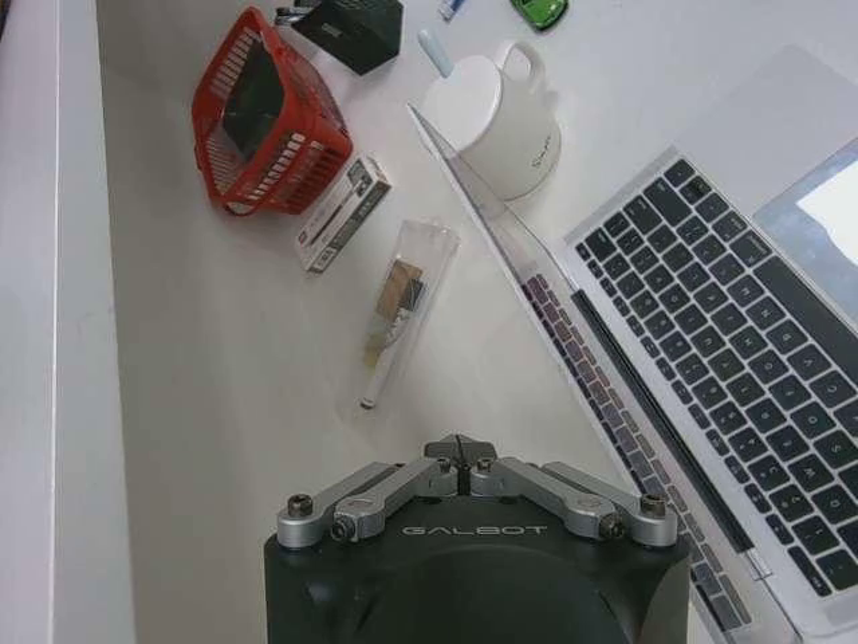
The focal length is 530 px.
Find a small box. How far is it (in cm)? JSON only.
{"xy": [345, 213], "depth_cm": 61.5}
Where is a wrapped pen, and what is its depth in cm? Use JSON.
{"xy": [400, 306], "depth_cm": 53.9}
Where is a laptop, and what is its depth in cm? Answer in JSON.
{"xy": [697, 404], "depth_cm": 34.8}
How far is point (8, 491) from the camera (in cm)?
16.2
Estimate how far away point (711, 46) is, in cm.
39.4
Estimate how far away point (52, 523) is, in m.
0.13
